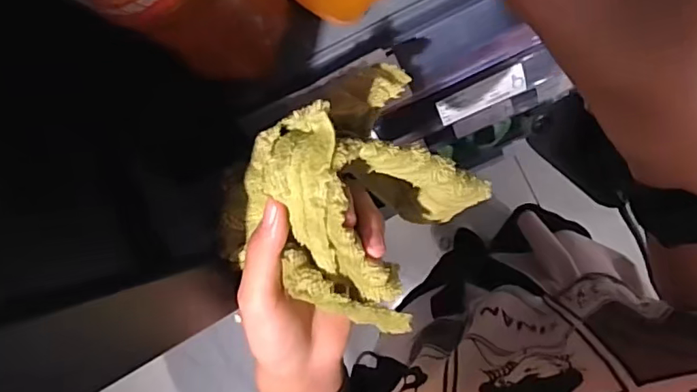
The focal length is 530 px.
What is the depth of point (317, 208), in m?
0.23
